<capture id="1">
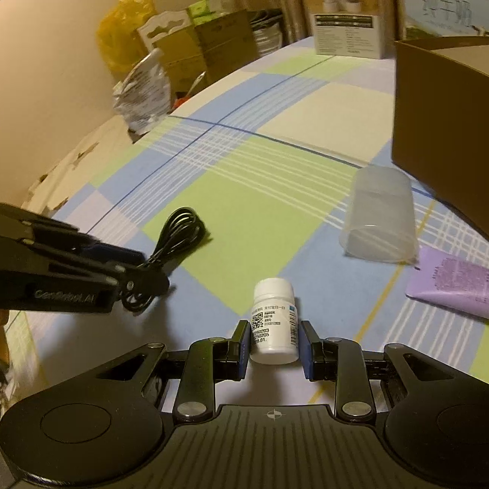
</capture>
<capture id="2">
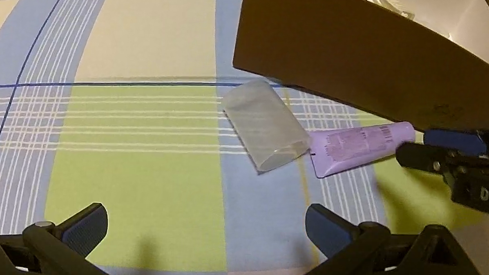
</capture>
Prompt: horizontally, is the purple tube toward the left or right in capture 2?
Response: Right.

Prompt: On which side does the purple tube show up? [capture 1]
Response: Right.

